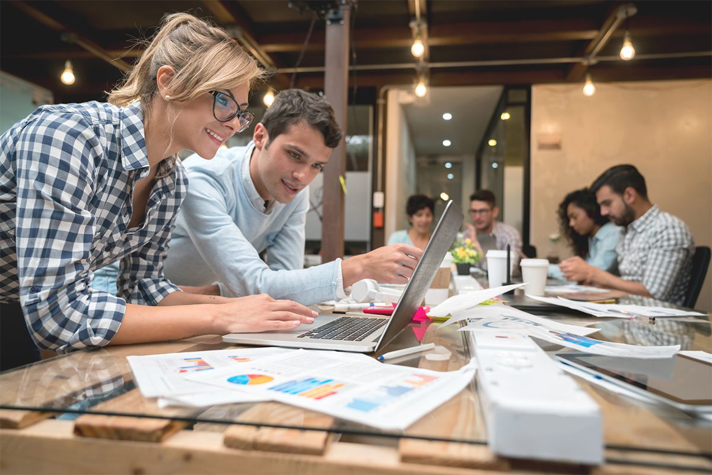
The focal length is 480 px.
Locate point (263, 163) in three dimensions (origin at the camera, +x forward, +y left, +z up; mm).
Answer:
(1639, 315, 252)

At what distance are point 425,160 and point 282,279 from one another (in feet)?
27.2

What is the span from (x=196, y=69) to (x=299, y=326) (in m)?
0.60

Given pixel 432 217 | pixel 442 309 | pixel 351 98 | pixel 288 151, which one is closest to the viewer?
pixel 442 309

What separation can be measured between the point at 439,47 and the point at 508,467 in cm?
527

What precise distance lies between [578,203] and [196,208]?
3.44 meters

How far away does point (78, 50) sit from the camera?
16.8 ft

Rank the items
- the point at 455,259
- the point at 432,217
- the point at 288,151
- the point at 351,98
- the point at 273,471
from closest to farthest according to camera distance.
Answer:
the point at 273,471 < the point at 288,151 < the point at 455,259 < the point at 432,217 < the point at 351,98

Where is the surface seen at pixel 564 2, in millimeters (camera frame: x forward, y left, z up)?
(4223, -1834, 2064)

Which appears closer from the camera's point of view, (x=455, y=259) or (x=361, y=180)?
(x=455, y=259)

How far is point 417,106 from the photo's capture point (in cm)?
622

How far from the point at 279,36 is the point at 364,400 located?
4918mm

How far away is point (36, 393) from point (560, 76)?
19.9ft

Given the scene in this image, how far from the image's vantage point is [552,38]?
4.48 m

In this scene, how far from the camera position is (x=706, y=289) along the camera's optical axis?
5207mm

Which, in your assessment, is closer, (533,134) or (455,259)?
(455,259)

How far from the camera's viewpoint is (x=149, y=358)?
0.68 meters

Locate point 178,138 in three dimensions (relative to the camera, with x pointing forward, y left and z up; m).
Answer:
(1.10, 0.41, 0.23)

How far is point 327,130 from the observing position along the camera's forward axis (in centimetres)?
163

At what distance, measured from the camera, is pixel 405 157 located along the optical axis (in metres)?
6.58

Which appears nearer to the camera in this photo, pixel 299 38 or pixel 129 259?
pixel 129 259

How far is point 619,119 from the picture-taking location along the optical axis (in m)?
5.34

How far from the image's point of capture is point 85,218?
802 mm
